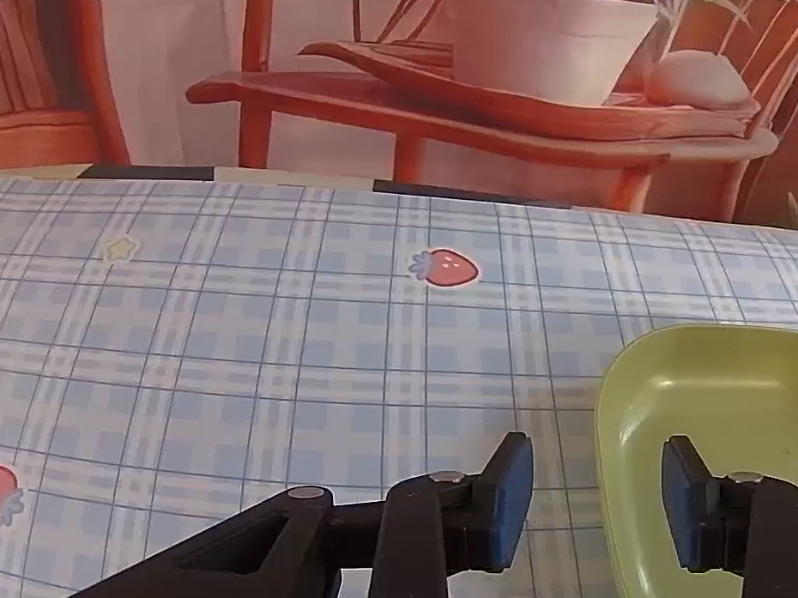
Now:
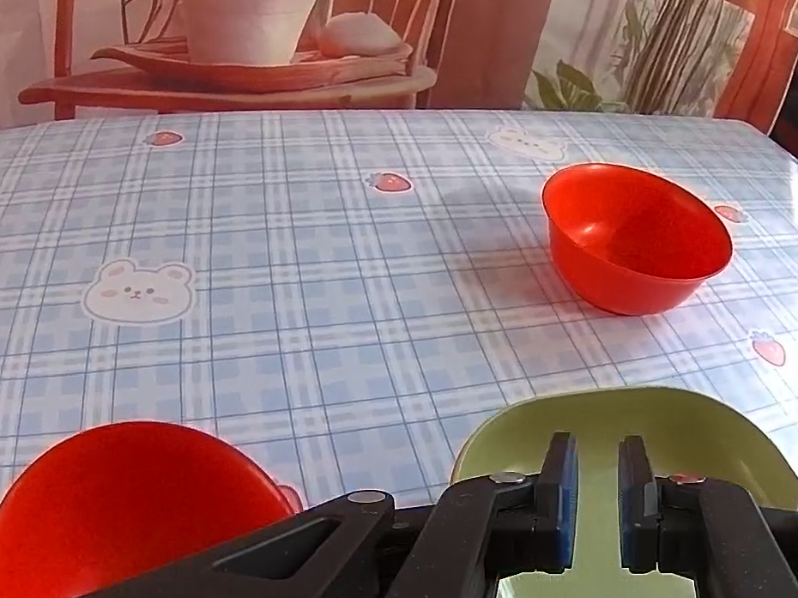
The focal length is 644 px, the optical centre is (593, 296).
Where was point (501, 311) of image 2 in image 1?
out of view
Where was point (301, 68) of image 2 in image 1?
[615, 113]
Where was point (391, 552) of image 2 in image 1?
on the gripper
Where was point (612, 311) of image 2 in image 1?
out of view
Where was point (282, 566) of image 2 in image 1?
on the gripper
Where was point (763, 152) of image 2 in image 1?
out of view
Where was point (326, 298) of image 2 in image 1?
out of view
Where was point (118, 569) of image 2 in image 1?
out of view
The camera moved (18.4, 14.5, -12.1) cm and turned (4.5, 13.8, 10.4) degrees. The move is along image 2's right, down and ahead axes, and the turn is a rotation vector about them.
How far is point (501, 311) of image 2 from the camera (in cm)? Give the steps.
Same point in image 1: out of view, so can't triangulate
Estimated depth ≈ 36.1 cm
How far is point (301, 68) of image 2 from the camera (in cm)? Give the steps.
Same point in image 1: (615, 113)
Lens distortion: too large to triangulate
Estimated depth ≈ 58.5 cm
